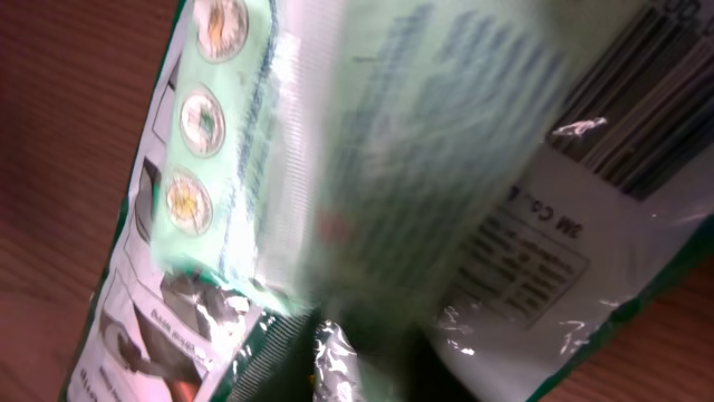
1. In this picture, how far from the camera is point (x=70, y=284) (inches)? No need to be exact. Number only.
6
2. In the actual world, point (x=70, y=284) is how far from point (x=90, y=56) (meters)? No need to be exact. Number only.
0.09
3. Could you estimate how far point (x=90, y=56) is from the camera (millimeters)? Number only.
118
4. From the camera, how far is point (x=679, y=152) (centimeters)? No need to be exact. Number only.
7
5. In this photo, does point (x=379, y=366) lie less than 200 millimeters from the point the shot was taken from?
yes
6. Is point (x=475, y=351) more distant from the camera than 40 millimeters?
yes
